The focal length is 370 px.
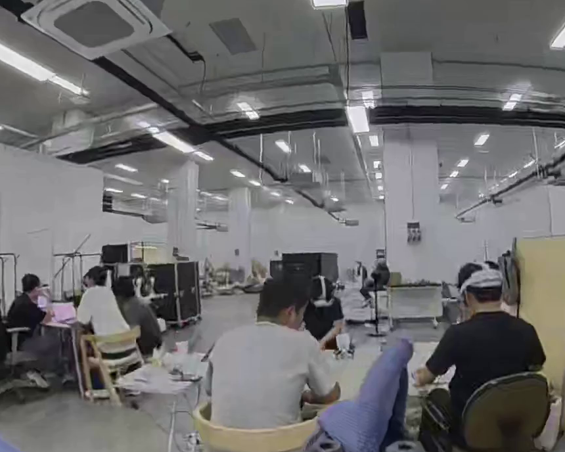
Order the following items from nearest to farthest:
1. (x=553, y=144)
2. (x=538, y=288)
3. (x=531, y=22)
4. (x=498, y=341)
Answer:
(x=498, y=341) < (x=538, y=288) < (x=531, y=22) < (x=553, y=144)

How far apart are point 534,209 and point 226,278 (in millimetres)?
6773

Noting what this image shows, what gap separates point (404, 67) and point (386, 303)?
14.572ft

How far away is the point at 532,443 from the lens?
1219mm

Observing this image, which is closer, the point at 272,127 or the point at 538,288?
the point at 538,288

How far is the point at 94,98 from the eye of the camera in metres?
7.661

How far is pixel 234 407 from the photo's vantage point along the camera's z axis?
4.206ft

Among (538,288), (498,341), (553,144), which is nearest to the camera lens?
(498,341)

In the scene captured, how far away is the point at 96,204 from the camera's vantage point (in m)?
6.735

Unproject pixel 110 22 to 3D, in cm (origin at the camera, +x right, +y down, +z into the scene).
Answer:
(-158.1, -174.5, 280.0)

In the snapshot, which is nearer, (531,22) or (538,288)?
(538,288)

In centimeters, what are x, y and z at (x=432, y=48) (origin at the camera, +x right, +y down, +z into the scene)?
(270.2, -352.5, 633.1)

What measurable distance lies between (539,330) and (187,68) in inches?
301.52

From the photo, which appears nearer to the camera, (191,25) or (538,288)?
(538,288)

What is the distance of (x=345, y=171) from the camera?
784.0cm

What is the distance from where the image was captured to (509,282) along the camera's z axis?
8.728 feet

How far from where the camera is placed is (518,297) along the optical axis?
2.694 meters

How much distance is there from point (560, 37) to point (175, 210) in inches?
326.30

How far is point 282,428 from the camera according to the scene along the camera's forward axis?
118.1cm

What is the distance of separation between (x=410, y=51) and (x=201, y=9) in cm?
394.8

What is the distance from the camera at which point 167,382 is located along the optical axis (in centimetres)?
172.7

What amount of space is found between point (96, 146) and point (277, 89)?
13.768 ft

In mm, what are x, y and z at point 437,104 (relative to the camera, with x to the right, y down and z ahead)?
(2683, -2263, 6122)
